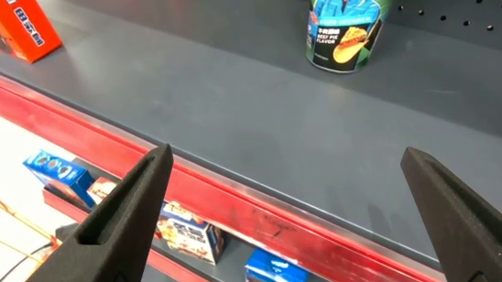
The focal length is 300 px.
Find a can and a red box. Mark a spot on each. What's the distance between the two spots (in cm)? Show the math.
Can: pixel (345, 21), depth ≈ 28.1 cm
Red box: pixel (16, 30), depth ≈ 28.9 cm
Difference in the image plane ≈ 31.9 cm
Depth difference = 28.9 - 28.1 = 0.8 cm
Straight-line distance = √(difference in the image plane² + depth difference²) = √(31.9² + 0.8²) = 31.9 cm
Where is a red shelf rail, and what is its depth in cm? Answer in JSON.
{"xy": [364, 266], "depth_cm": 23.3}
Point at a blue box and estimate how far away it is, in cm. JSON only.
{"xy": [276, 278], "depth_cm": 43.0}
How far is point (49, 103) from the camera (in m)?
0.28
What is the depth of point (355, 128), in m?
0.29
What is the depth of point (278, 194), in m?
0.24
